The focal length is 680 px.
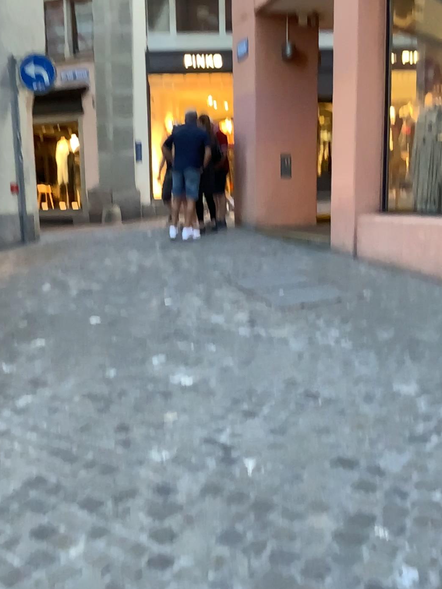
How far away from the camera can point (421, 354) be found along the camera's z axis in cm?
400

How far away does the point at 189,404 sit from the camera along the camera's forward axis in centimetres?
345

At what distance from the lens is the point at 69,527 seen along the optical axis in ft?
7.72

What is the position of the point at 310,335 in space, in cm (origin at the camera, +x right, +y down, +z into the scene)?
(61, 28, 460)

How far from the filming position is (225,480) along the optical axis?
2618mm

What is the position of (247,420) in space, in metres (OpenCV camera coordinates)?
(0.12, 0.60, 3.19)

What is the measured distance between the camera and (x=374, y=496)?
94.3 inches

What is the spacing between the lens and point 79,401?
143 inches

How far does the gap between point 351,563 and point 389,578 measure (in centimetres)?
13

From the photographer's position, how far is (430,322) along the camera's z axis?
15.5ft

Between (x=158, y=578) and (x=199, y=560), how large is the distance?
15cm

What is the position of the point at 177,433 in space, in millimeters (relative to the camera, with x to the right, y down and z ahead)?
(-201, 641, 3107)

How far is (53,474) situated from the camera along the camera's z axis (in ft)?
9.13

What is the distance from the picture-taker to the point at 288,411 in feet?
10.7
